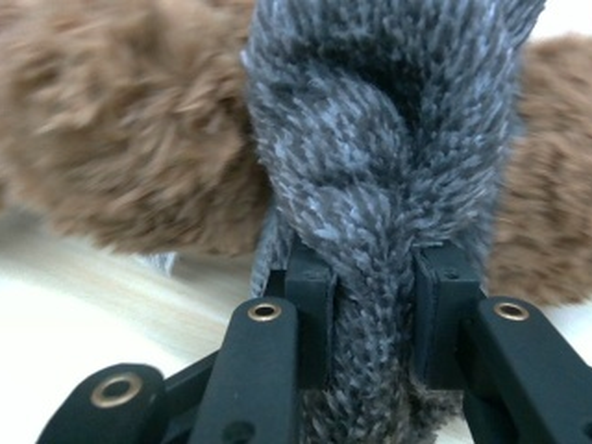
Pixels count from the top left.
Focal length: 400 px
**Question:** What's the camera depth reading for the spot at (128, 274)?
**Answer:** 191 mm

**Question:** Now find how far the spot at (128, 274) is from the spot at (82, 34).
**Answer:** 123 mm

**Question:** The spot at (180, 182) nearer to the lens than the spot at (326, 200)?
**Answer:** nope

**Question:** Estimate depth: the spot at (333, 219).
**Answer:** 78 mm

**Question:** Where along the depth axis is the spot at (82, 34), counting from the camera?
**Answer:** 92 mm

**Question:** Say the depth of the spot at (108, 115).
**Answer:** 95 mm

**Question:** Looking at this photo, what's the depth of the spot at (419, 274)?
**Answer:** 78 mm

**Question:** Any idea how far the spot at (180, 182) is from the spot at (419, 274)?
**Answer:** 61 mm

